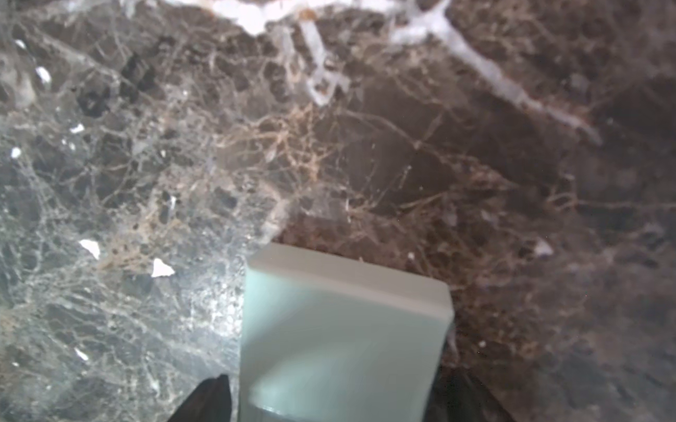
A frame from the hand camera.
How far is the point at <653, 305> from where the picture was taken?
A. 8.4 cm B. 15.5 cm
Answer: A. 8.4 cm
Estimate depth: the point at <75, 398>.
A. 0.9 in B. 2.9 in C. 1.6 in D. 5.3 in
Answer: D. 5.3 in
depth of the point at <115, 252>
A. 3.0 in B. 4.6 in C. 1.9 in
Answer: B. 4.6 in
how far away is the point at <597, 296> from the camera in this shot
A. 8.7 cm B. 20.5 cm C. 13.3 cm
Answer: A. 8.7 cm
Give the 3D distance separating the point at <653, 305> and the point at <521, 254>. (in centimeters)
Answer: 3.0 cm
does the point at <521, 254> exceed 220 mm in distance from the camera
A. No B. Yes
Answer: A. No
